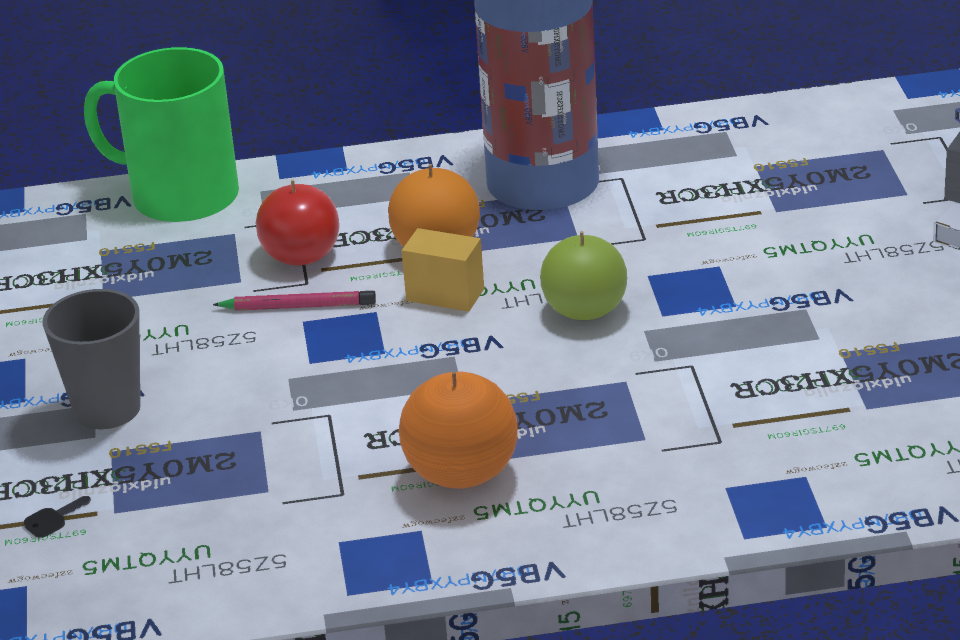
Prompt: Tell me the distance between the cup @ (97,354) and the pen @ (299,300). Answer in meters. Number only.
Response: 0.20

Prompt: Tell me the distance between the mug @ (171,133) and the key @ (52,518). Answer in meters. Number only.
Response: 0.37

Prompt: Tell me the distance between the spot at (596,162) and the spot at (435,128). Answer in meters. Number only.
Response: 1.54

Prompt: Tell me the distance between the spot at (605,230) and the spot at (233,273). Answer in meters. Number only.
Response: 0.28

Prompt: Tell me the distance between the spot at (128,347) and the spot at (616,105). Answer in meters. Number only.
Response: 1.87

Prompt: Depth comparison between the spot at (435,128) and the key @ (52,518): which is farther?
Response: spot at (435,128)

